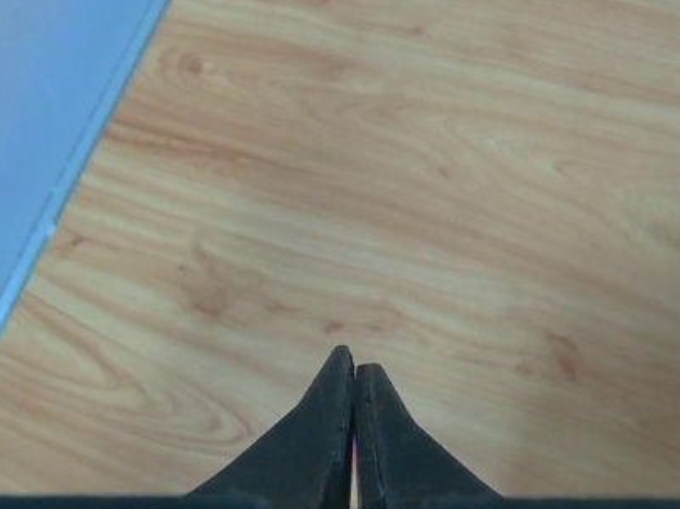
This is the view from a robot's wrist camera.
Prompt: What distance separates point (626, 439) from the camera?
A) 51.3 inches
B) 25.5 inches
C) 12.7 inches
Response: C) 12.7 inches

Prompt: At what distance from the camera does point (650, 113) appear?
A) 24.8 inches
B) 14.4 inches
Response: B) 14.4 inches

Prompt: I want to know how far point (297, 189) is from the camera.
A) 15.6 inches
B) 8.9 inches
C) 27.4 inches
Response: A) 15.6 inches

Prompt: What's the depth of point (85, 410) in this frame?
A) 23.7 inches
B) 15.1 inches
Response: B) 15.1 inches

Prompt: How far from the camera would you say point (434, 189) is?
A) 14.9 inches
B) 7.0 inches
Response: A) 14.9 inches

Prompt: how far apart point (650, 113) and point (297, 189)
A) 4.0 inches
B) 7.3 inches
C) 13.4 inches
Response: B) 7.3 inches

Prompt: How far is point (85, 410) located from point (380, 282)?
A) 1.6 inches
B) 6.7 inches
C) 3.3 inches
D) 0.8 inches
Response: B) 6.7 inches

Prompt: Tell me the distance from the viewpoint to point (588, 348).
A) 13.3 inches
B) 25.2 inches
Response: A) 13.3 inches

